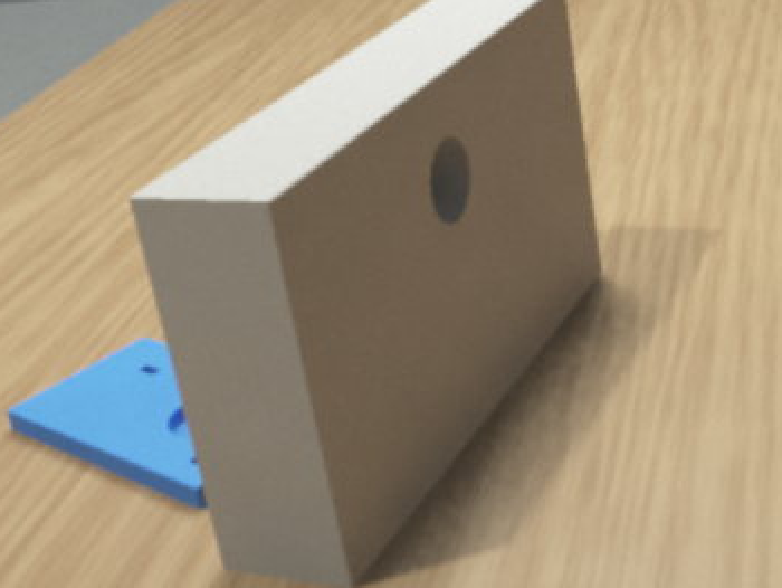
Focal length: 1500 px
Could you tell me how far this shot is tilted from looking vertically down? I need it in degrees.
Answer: 66°.
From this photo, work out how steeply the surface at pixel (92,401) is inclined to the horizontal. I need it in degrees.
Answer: 0°.
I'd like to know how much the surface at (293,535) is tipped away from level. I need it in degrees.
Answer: 90°.
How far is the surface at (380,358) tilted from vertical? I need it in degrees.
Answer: 0°.
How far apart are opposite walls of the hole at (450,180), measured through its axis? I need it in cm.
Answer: 2.8 cm.
